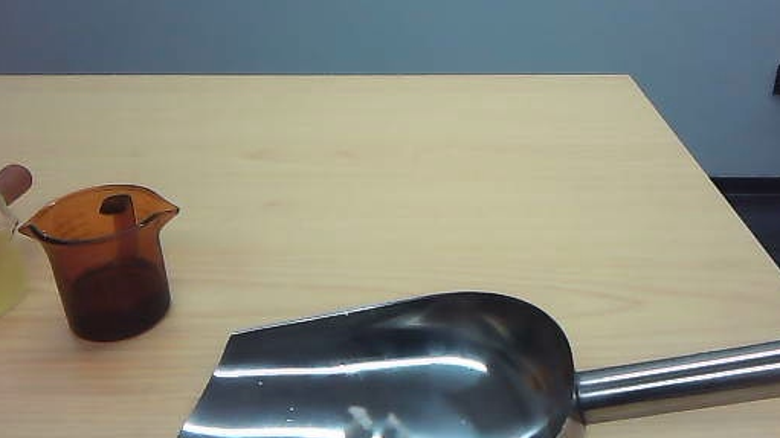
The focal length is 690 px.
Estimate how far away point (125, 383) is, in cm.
32.8
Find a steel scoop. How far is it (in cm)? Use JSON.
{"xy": [475, 374], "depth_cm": 29.2}
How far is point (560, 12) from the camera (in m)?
1.84
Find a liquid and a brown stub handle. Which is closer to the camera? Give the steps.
Liquid: at (113, 302), depth ~ 35.1 cm
Brown stub handle: at (14, 177), depth ~ 41.9 cm
Compare the depths: 35.1 < 41.9
Closer: liquid
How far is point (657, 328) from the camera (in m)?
0.37
